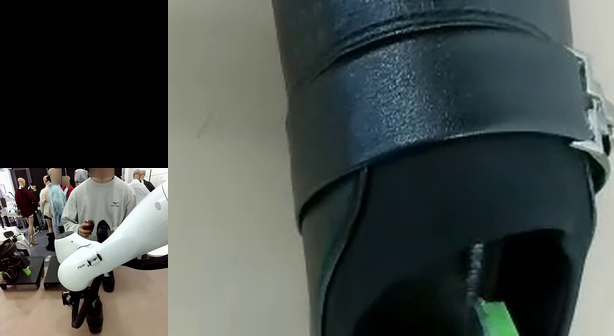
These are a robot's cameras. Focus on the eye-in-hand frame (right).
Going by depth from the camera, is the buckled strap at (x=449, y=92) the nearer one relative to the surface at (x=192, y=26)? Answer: yes
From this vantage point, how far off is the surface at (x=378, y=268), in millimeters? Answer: about 122 mm
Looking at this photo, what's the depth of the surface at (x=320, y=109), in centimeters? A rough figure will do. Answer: about 13 cm
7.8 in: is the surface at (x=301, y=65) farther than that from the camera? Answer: no
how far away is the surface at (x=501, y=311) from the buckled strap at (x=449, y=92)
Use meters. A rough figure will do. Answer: about 0.05 m
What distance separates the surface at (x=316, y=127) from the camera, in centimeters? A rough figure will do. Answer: about 13 cm
